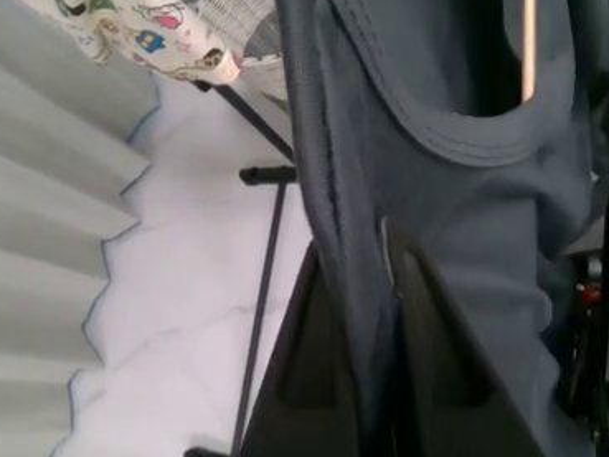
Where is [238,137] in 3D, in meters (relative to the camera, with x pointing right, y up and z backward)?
(-0.179, 0.245, -1.480)

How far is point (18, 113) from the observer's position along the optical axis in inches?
49.27

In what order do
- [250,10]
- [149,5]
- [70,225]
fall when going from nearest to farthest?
[149,5] < [250,10] < [70,225]

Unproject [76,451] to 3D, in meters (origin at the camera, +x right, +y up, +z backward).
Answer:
(-0.601, -0.590, -1.387)

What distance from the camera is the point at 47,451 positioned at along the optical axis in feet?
4.505

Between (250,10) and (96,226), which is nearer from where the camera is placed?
(250,10)

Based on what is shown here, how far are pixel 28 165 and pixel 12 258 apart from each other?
219 millimetres

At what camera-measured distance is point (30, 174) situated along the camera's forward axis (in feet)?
4.094

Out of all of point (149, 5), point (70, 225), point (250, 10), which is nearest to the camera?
point (149, 5)

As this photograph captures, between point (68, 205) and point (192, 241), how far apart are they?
322 mm

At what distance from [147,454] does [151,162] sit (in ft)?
2.642

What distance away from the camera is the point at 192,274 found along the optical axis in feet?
4.615

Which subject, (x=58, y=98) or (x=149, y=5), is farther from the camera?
(x=58, y=98)

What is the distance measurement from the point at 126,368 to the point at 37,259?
359 millimetres

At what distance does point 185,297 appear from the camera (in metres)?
1.395

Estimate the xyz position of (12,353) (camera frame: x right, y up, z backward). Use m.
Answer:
(-0.682, -0.294, -1.241)

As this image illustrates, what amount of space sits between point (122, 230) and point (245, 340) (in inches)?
20.68

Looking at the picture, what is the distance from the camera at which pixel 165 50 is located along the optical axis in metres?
0.706

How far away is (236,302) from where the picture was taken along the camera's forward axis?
1.324m

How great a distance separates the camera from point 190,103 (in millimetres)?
1593

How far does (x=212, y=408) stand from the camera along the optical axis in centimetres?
125.7

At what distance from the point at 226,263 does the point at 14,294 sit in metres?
0.520

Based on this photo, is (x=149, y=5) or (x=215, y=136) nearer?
(x=149, y=5)
